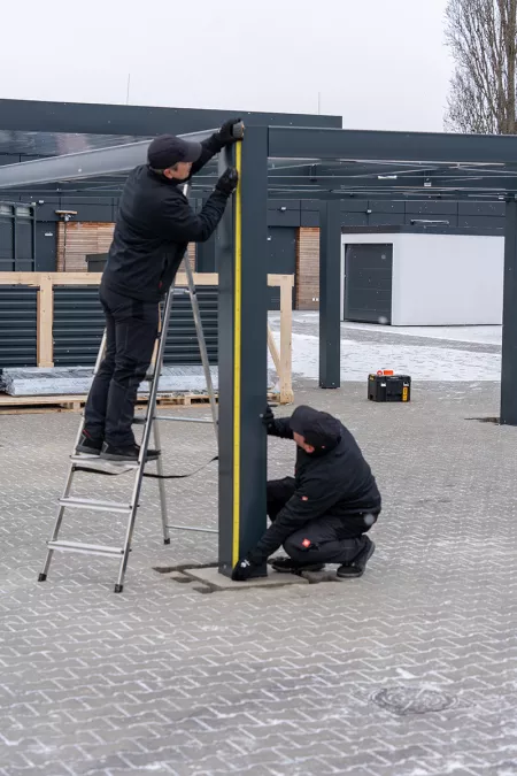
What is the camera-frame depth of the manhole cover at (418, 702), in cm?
581.2
